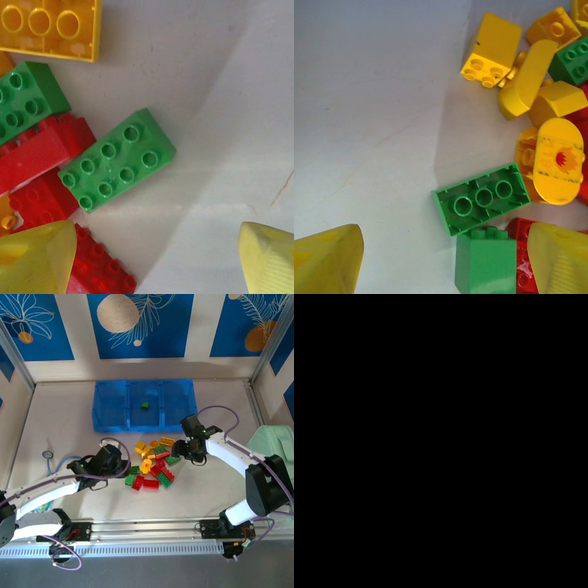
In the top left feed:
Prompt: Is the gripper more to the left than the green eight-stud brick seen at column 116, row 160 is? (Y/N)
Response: N

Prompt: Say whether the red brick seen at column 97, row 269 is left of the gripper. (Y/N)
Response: Y

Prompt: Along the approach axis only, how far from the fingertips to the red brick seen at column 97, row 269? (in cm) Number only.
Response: 3.5

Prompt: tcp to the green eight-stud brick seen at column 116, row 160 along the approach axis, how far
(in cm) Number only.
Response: 4.4

